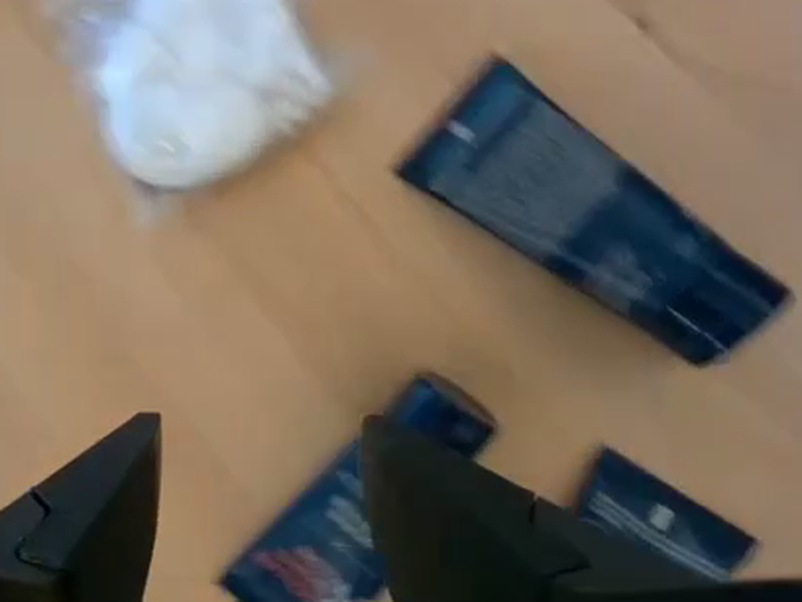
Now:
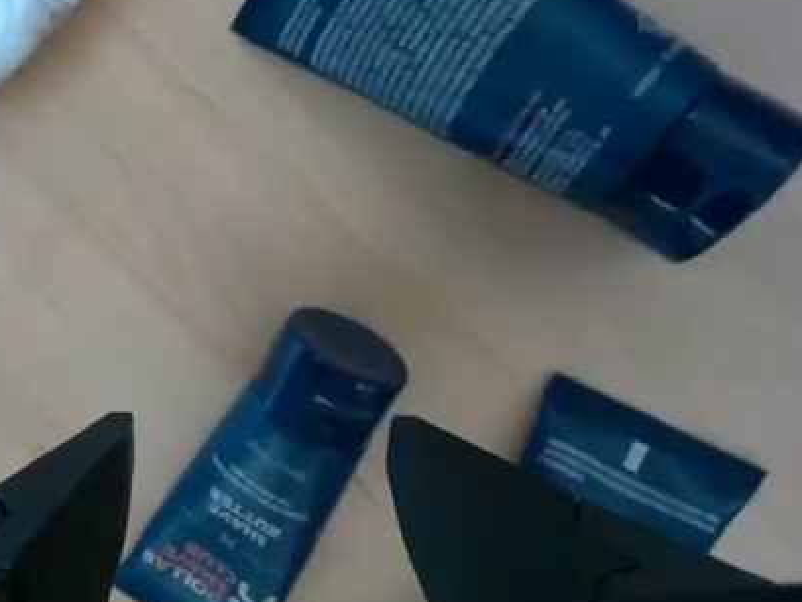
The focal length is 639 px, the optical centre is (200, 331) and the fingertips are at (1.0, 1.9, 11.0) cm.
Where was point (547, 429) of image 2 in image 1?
[595, 486]
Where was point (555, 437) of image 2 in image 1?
[601, 492]
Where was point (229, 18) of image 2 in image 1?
[387, 163]
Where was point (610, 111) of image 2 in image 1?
[661, 261]
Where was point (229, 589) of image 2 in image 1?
[328, 589]
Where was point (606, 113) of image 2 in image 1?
[658, 262]
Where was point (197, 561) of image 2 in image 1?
[304, 563]
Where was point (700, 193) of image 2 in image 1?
[717, 324]
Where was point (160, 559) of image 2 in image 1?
[269, 561]
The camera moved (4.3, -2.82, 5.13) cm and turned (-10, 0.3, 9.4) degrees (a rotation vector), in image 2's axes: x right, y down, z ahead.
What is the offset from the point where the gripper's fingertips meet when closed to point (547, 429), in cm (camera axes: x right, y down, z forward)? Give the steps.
Same point in image 1: (595, 486)
Lens distortion: small
With the camera's turn undone = (595, 486) rotated by (10, -0.3, -9.4) degrees = (594, 308)
Shift in y = 308 - 429 = -121 px
Pixels from centre = 308 - 331 = -23 px
Depth = (focal length * move down - pixels from centre * move ahead) / shift = (639 * (-2.82) - (-23) * 5.13) / (-121) = (-1801.98 - (-117.99)) / (-121) = -1683.99 / (-121) = 13.9 cm
Right of the camera = (x - centre x) * depth / focal length = (547 - 200) * 13.9 / 639 = 7.5 cm
Down from the camera = (y - centre y) * depth / focal length = (429 - 331) * 13.9 / 639 = 2.1 cm
Offset = (right, down, depth) - fingertips = (7.5, 2.1, 13.9) - (1.0, 1.9, 11.0) = (6.5, 0.2, 2.9) cm
Is that point where the fingertips would close? no
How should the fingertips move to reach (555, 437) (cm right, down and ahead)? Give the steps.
Same point in image 1: (601, 492)
Lens distortion: small
With the camera's turn undone = (601, 492) rotated by (10, -0.3, -9.4) degrees = (600, 312)
Shift in y = 312 - 437 = -125 px
Pixels from centre = 312 - 331 = -19 px
Depth = (focal length * move down - pixels from centre * move ahead) / shift = (639 * (-2.82) - (-19) * 5.13) / (-125) = (-1801.98 - (-97.47)) / (-125) = -1704.51 / (-125) = 13.6 cm
Right of the camera = (x - centre x) * depth / focal length = (555 - 200) * 13.6 / 639 = 7.6 cm
Down from the camera = (y - centre y) * depth / focal length = (437 - 331) * 13.6 / 639 = 2.3 cm
Offset = (right, down, depth) - fingertips = (7.6, 2.3, 13.6) - (1.0, 1.9, 11.0) = (6.6, 0.4, 2.6) cm
Is that point where the fingertips would close? no
